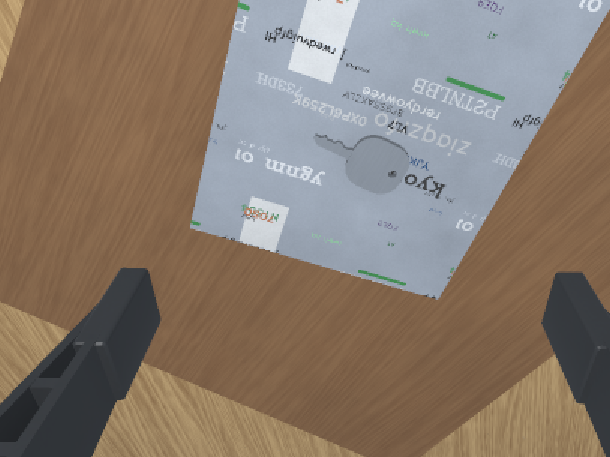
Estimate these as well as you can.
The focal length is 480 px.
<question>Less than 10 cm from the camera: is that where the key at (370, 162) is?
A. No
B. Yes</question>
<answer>A</answer>
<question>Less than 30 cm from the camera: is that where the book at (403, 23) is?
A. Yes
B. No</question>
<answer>A</answer>
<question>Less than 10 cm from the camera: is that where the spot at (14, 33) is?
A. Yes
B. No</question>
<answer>B</answer>
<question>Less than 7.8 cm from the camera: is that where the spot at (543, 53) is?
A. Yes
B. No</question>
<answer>B</answer>
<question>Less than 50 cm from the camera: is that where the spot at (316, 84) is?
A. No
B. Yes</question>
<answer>B</answer>
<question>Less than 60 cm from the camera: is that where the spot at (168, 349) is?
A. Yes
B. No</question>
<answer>A</answer>
